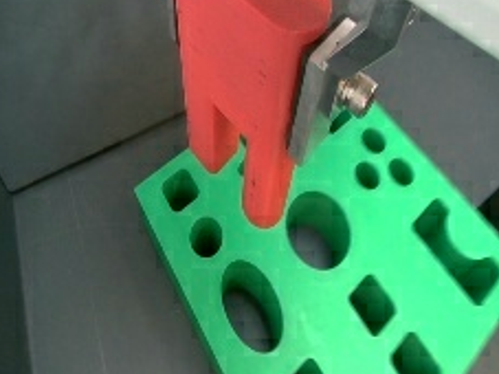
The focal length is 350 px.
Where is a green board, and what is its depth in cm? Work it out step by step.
Pixel: (381, 326)
Endpoints: (203, 337), (471, 208)
Span in the image = sqrt((471 - 203)^2 + (337 - 208)^2) = 297 px
True span: about 23.7 cm
Depth = focal length * true span / span in the image = 350 * 23.7 / 297 = 27.9 cm
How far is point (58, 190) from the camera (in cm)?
35.0
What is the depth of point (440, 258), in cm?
29.3
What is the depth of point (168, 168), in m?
0.30
